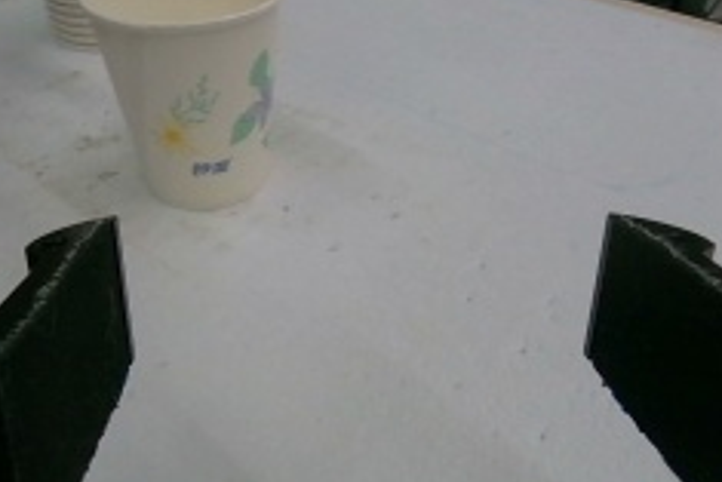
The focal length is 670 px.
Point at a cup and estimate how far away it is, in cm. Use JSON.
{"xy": [201, 139], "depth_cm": 25.1}
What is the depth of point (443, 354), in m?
0.217
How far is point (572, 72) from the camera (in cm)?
36.4
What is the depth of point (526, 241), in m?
0.259
